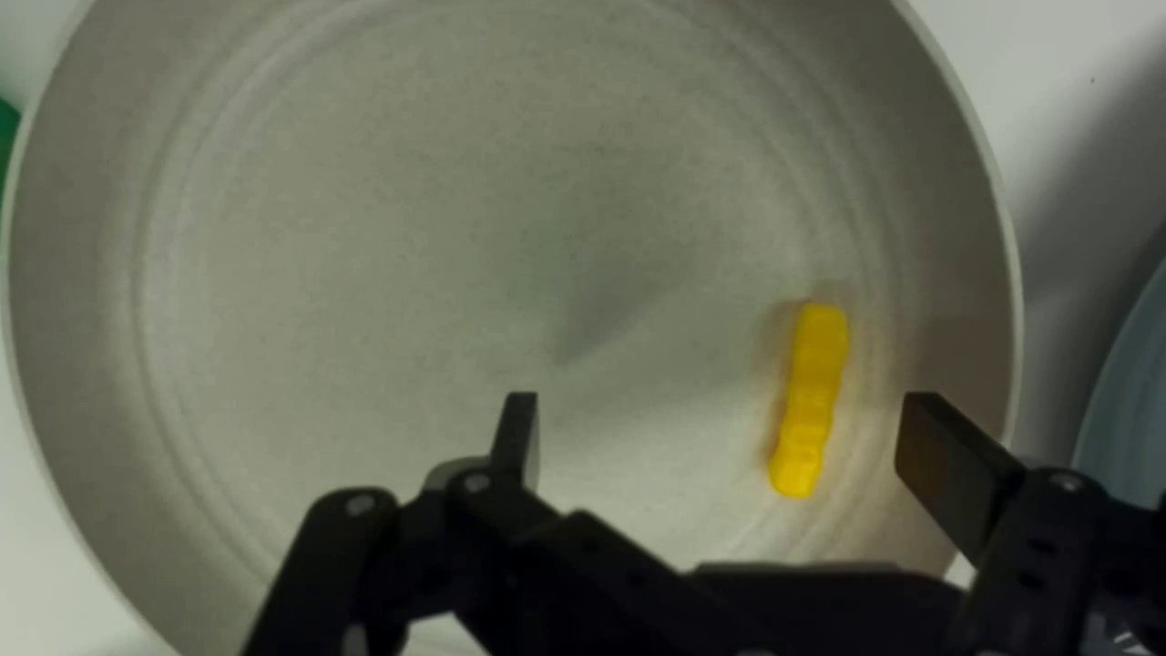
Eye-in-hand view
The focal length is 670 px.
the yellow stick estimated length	0.053m.
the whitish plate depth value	0.190m.
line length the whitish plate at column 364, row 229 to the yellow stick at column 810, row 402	0.132m.
